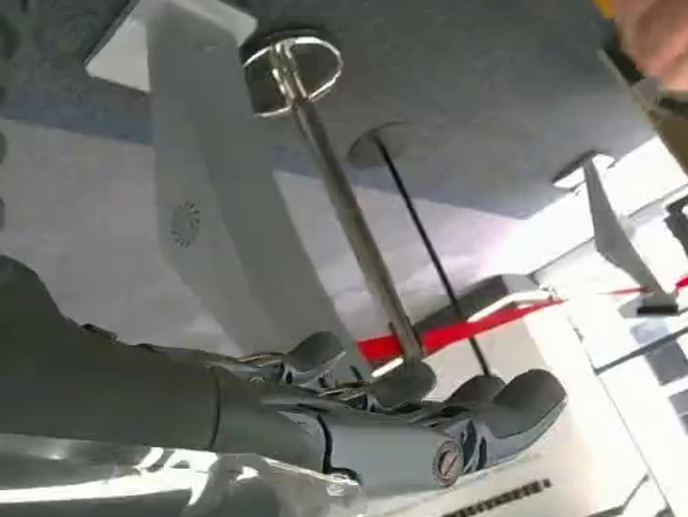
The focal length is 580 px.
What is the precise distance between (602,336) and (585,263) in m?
0.646

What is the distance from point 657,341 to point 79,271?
4.324 m

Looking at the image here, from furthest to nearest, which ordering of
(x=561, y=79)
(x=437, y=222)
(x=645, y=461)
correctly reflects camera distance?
(x=645, y=461) → (x=437, y=222) → (x=561, y=79)

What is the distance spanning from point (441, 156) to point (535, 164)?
2.587 ft

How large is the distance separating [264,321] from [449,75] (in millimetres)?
1298

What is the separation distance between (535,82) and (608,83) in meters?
0.485

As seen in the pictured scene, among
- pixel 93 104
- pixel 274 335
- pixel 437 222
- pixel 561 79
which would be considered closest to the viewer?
pixel 274 335

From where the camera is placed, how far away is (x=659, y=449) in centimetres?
450.3

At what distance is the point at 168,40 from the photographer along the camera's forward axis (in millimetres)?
1275

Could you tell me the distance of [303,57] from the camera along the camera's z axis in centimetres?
160.4

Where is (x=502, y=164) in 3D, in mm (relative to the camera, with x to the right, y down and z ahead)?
(794, -470, 2842)

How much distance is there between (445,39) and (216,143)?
0.943 metres

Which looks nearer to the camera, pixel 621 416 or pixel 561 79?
pixel 561 79

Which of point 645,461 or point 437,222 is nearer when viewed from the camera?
point 437,222

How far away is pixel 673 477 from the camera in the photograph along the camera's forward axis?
14.521ft

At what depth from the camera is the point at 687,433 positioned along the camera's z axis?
14.380 feet

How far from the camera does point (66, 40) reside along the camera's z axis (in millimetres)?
1295

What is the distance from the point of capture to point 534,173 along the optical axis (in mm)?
3120

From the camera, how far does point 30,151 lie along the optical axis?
5.141ft

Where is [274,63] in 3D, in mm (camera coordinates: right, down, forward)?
(-184, -525, 1577)

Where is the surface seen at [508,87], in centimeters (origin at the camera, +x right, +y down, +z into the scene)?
(64.1, -66.1, 219.6)

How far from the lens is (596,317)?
4933 millimetres

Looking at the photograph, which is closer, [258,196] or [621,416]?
[258,196]
